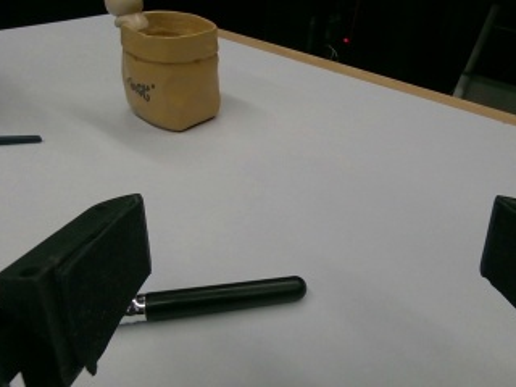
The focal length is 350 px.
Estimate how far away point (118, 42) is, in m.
0.456
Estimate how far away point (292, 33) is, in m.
1.511
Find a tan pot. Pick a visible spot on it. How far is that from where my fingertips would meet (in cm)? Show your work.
Where the fingertips would meet: pixel (310, 213), depth ≈ 11.2 cm
Tan pot: pixel (171, 81), depth ≈ 26.7 cm
Ahead = object depth - fingertip depth = 26.7 - 11.2 = 15.5 cm
Right of the fingertips ≈ -9.4 cm
Down from the fingertips ≈ -9.2 cm
Total distance = √(ahead² + right² + down²) = √(15.5² + (-9.4)² + (-9.2)²) = 20.3 cm
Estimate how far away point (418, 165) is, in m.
0.282
